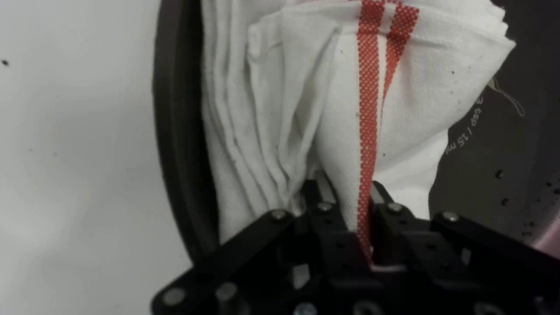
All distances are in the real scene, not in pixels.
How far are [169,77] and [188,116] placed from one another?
0.021 m

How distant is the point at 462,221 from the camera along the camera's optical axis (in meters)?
0.120

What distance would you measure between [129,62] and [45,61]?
0.037m

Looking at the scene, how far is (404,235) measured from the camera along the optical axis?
0.344ft

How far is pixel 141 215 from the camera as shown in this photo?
0.553 feet

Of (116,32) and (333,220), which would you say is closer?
(333,220)

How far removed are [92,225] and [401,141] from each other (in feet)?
0.524

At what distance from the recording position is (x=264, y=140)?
0.146 metres

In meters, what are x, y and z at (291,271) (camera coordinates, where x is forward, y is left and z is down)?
(0.123, -0.004, 0.043)

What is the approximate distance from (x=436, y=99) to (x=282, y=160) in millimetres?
77

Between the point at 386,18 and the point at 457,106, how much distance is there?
53 mm

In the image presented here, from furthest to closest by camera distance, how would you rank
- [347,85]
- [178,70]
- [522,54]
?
[522,54] > [347,85] > [178,70]

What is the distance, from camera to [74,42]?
0.152 m

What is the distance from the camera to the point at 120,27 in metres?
0.155

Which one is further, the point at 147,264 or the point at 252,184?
the point at 147,264

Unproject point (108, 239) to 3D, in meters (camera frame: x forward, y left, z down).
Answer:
(0.167, 0.090, 0.042)

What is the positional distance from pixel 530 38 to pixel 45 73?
0.897ft

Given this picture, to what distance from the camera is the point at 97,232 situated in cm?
16.5

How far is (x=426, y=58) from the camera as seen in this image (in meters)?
0.148

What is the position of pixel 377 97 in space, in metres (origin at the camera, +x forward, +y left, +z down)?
(0.142, -0.043, -0.027)

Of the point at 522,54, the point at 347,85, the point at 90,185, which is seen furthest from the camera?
the point at 522,54

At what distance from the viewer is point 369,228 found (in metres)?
0.140

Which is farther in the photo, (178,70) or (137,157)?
(137,157)
